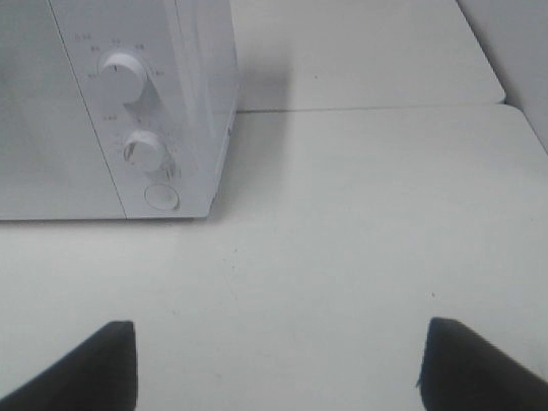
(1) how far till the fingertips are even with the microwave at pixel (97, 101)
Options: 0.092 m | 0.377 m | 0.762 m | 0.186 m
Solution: 0.377 m
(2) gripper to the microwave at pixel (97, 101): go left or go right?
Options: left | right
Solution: left
